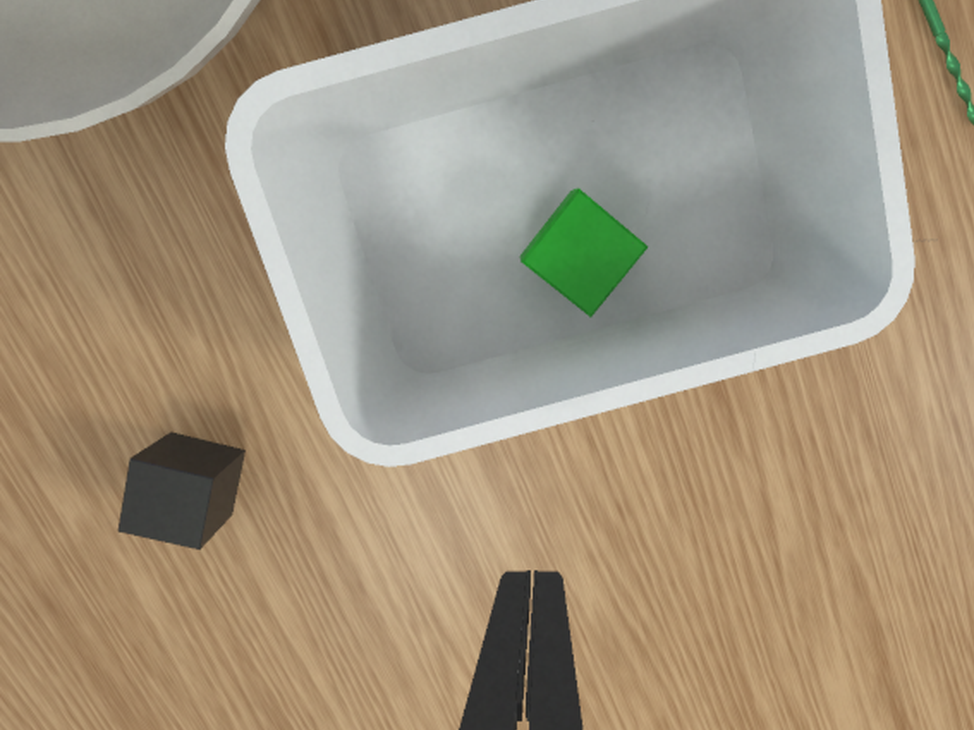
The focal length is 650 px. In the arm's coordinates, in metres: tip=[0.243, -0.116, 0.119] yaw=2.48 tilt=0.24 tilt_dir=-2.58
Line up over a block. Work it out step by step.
Block: pixel (583, 251)
Going straight down, the gripper lands at: (522, 401)
Gap right in the image ~ 0.017 m
Gap up in the image ~ 0.054 m
Image right, in the arm's axes = (cos(yaw), sin(yaw)) = (cos(2.48), sin(2.48)) = (-0.789, 0.614)
Image up, in the arm's axes = (-sin(yaw), cos(yaw)) = (-0.614, -0.789)
Move = gap right * image right + gap up * image up = 0.017 * (-0.789, 0.614) + 0.054 * (-0.614, -0.789) = (-0.047, -0.032) m
Target = tip + move = (0.243, -0.116) + (-0.047, -0.032) = (0.196, -0.148) m
Length of the move = sqrt((-0.047)**2 + (-0.032)**2) = 0.057 m
Lined up to begin with (within 0.02 m)? 0.057 >= 0.02, so no
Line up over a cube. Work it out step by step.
Cube: pixel (181, 490)
Going straight down, the gripper lands at: (522, 401)
Gap right in the image ~ -0.108 m
Gap up in the image ~ -0.019 m
Image right, in the arm's axes = (cos(yaw), sin(yaw)) = (cos(2.48), sin(2.48)) = (-0.789, 0.614)
Image up, in the arm's axes = (-sin(yaw), cos(yaw)) = (-0.614, -0.789)
Move = gap right * image right + gap up * image up = -0.108 * (-0.789, 0.614) + (-0.019) * (-0.614, -0.789) = (0.097, -0.051) m
Target = tip + move = (0.243, -0.116) + (0.097, -0.051) = (0.340, -0.167) m
Length of the move = sqrt(0.097**2 + (-0.051)**2) = 0.110 m
Lined up to begin with (within 0.02 m)? 0.110 >= 0.02, so no
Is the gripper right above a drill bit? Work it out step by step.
Drill bit: pixel (938, 33)
Going straight down, the gripper lands at: (522, 401)
Gap right in the image ~ 0.134 m
Gap up in the image ~ 0.119 m
Image right, in the arm's axes = (cos(yaw), sin(yaw)) = (cos(2.48), sin(2.48)) = (-0.789, 0.614)
Image up, in the arm's axes = (-sin(yaw), cos(yaw)) = (-0.614, -0.789)
Move = gap right * image right + gap up * image up = 0.134 * (-0.789, 0.614) + 0.119 * (-0.614, -0.789) = (-0.179, -0.012) m
Target = tip + move = (0.243, -0.116) + (-0.179, -0.012) = (0.064, -0.128) m
Length of the move = sqrt((-0.179)**2 + (-0.012)**2) = 0.179 m
Lined up (within 0.02 m)? 0.179 >= 0.02, so no
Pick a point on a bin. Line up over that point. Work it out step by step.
Bin: pixel (619, 107)
Going straight down, the gripper lands at: (522, 401)
Gap right in the image ~ 0.031 m
Gap up in the image ~ 0.098 m
Image right, in the arm's axes = (cos(yaw), sin(yaw)) = (cos(2.48), sin(2.48)) = (-0.789, 0.614)
Image up, in the arm's axes = (-sin(yaw), cos(yaw)) = (-0.614, -0.789)
Move = gap right * image right + gap up * image up = 0.031 * (-0.789, 0.614) + 0.098 * (-0.614, -0.789) = (-0.085, -0.058) m
Target = tip + move = (0.243, -0.116) + (-0.085, -0.058) = (0.158, -0.174) m
Length of the move = sqrt((-0.085)**2 + (-0.058)**2) = 0.103 m
Lined up to begin with (within 0.02 m)? 0.103 >= 0.02, so no
